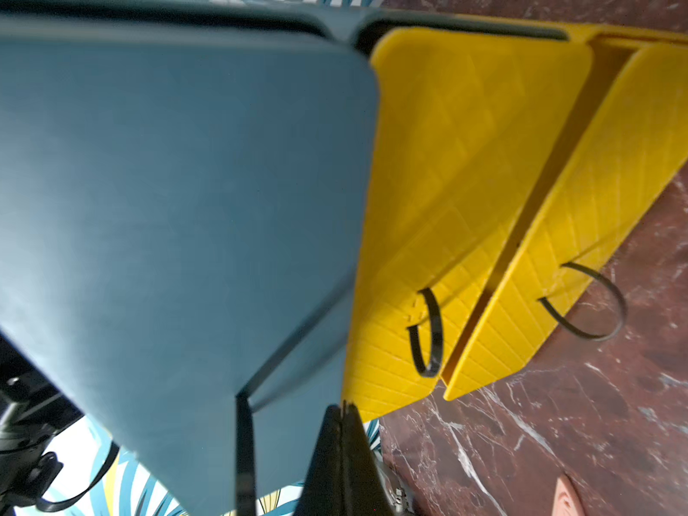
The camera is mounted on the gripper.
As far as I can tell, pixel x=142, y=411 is 3.3 in from the camera.
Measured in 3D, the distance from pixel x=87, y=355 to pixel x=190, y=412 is 1.5 in.
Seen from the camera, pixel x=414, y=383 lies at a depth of 6.8 in.
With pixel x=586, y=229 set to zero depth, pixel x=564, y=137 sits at -1.3 in.
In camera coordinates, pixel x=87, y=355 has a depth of 2.6 in.
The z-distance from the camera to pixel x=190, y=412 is 3.6 in.
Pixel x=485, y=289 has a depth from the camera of 5.3 in.
